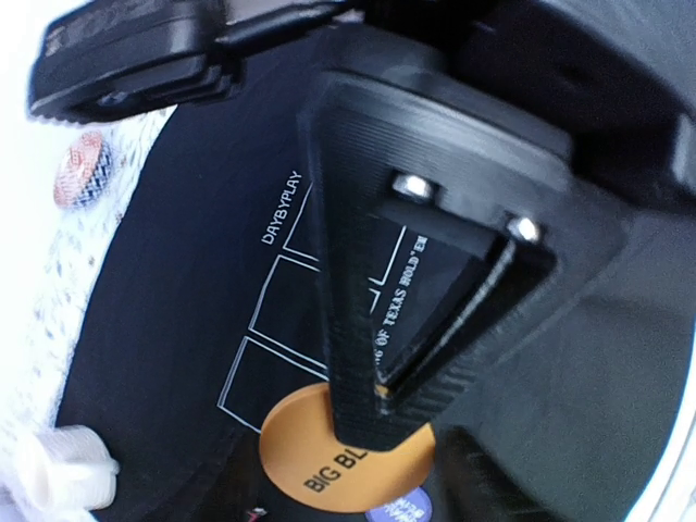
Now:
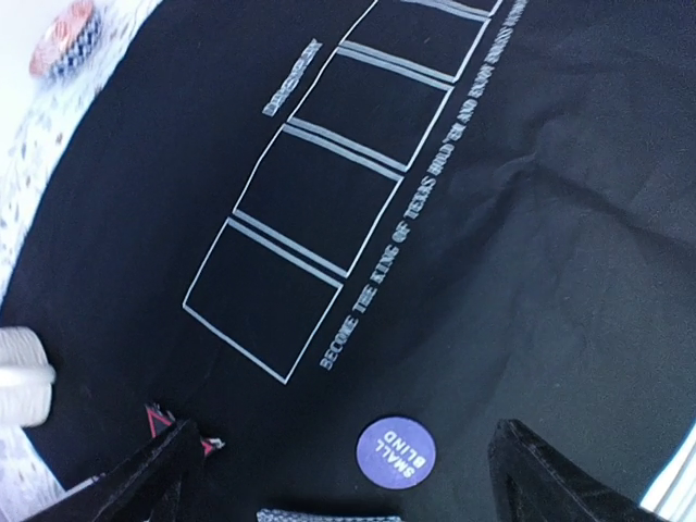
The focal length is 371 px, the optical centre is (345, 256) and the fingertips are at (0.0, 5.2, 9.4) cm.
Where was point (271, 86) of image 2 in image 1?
[265, 216]
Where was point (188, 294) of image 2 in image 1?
[223, 396]
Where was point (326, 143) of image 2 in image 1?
[315, 269]
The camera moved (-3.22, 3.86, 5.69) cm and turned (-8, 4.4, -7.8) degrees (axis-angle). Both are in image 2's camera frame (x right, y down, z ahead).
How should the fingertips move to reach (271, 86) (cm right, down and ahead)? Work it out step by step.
In image 1: (265, 216)
Lens distortion: too large to triangulate
Estimated depth ≈ 26.3 cm
Right of the camera ≈ -5.7 cm
Down from the camera ≈ -13.1 cm
From the fingertips = (right, down, depth) - fingertips = (-5.7, -13.1, 26.3) - (0.0, 5.2, 9.4) = (-5.7, -18.3, 16.9) cm
Would the fingertips close on that exact spot? no
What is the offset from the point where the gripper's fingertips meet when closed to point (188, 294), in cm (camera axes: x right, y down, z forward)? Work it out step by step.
In image 1: (223, 396)
Lens distortion: too large to triangulate
Estimated depth ≈ 24.7 cm
Right of the camera ≈ -11.1 cm
Down from the camera ≈ 2.7 cm
From the fingertips = (right, down, depth) - fingertips = (-11.1, 2.7, 24.7) - (0.0, 5.2, 9.4) = (-11.1, -2.5, 15.3) cm
Would the fingertips close on that exact spot? no
